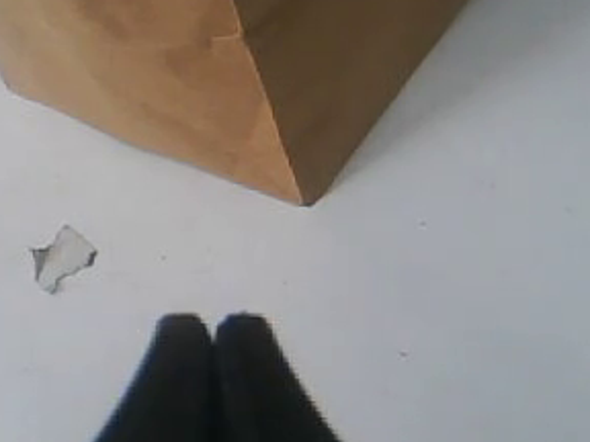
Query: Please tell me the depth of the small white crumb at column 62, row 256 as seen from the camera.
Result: 31.9cm
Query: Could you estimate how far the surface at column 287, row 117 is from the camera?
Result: 28.3cm
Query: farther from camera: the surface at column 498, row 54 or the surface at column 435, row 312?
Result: The surface at column 498, row 54
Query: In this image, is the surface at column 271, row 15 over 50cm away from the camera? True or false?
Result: False
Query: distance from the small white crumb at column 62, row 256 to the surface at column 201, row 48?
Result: 9.2cm
